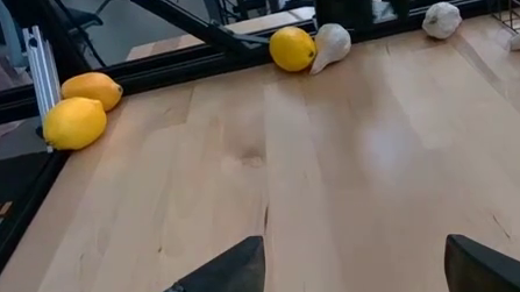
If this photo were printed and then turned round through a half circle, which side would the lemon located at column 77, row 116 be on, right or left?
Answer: right
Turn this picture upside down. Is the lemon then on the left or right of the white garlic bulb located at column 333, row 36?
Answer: right
